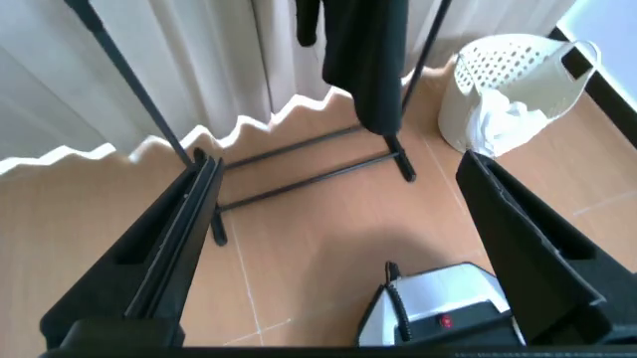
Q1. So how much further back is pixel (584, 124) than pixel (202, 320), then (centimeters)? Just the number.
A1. 37.5

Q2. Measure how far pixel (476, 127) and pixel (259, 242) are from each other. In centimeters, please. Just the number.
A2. 85.4

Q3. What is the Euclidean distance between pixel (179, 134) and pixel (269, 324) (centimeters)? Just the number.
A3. 82.2

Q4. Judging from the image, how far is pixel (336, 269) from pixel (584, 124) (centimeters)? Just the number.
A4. 130.0

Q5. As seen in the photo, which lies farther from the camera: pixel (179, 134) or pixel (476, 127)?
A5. pixel (179, 134)

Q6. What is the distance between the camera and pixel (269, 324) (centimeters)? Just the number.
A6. 107.0

